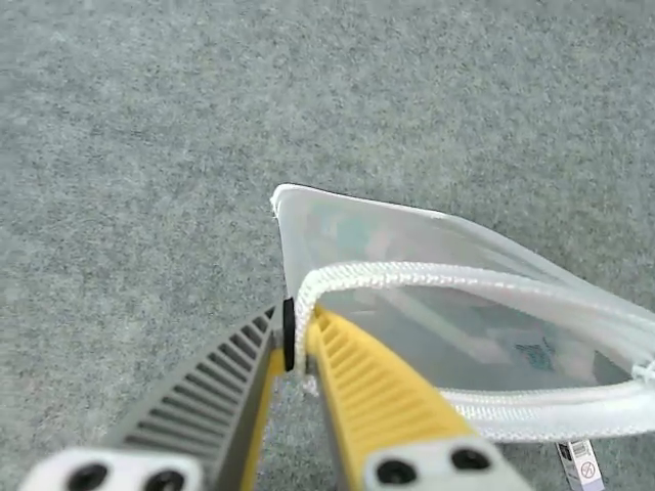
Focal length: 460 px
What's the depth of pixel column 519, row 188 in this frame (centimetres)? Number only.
35.1
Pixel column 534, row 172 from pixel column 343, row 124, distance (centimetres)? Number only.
15.2
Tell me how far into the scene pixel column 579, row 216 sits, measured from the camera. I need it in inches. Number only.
14.1
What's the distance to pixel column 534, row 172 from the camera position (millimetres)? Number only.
355
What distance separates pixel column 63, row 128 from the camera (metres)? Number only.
0.297
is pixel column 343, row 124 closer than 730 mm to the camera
yes
